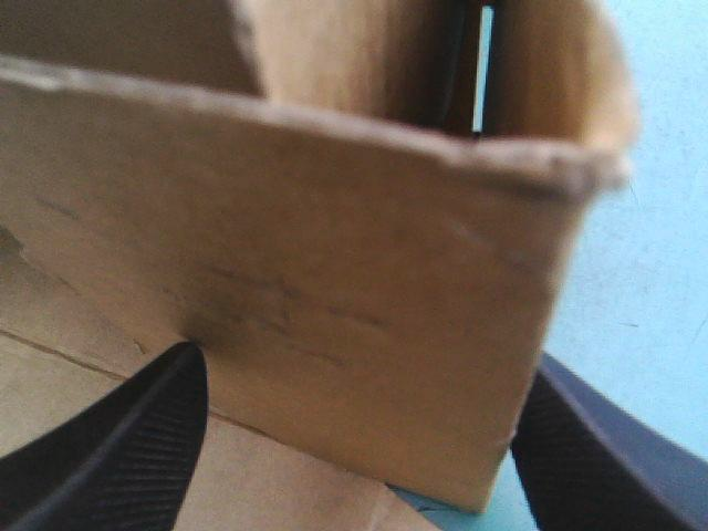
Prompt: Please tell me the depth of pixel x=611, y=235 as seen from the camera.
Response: 23.1 centimeters

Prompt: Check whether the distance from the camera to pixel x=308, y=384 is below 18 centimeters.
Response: yes

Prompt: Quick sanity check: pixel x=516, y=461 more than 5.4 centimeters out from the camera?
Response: yes

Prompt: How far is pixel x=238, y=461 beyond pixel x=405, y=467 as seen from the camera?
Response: 4.4 centimeters

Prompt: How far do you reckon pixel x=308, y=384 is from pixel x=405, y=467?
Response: 5.1 centimeters

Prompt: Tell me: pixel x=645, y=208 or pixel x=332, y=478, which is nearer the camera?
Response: pixel x=332, y=478

